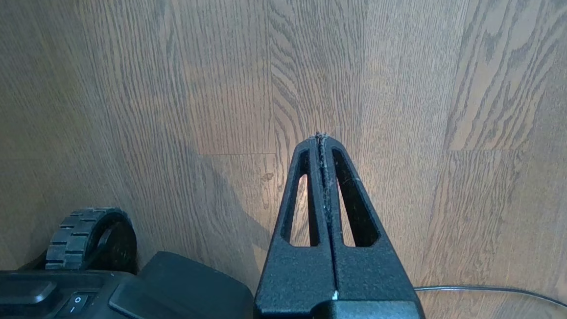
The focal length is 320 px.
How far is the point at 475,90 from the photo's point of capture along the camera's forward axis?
416mm

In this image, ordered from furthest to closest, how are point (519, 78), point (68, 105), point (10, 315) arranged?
point (68, 105) > point (519, 78) > point (10, 315)

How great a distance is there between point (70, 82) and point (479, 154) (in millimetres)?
599

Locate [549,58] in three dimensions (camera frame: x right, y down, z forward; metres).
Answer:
(0.346, -0.132, 0.396)

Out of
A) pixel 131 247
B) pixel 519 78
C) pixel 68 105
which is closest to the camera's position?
pixel 519 78

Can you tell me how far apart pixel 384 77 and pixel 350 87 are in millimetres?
47

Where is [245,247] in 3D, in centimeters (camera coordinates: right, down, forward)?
(-6.8, 15.5, 55.0)

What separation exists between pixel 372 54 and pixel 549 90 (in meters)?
0.25

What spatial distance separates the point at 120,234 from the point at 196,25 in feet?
1.10

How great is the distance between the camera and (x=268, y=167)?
48.6 centimetres

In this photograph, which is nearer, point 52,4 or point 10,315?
point 10,315

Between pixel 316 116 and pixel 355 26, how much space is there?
12.9cm

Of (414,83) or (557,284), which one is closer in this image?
(414,83)

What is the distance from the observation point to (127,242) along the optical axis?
0.51 m

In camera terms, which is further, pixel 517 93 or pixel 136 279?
pixel 517 93

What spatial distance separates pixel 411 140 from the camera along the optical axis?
1.473 feet

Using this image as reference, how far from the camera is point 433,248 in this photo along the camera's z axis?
1.698 ft

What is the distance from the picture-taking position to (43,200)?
53.9 cm

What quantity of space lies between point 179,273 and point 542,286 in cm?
63.1

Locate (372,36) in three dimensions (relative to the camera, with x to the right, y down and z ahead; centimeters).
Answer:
(11.4, -15.7, 40.0)

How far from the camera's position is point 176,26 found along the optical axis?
414 millimetres

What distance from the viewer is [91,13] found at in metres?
0.41

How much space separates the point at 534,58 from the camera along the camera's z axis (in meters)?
0.40
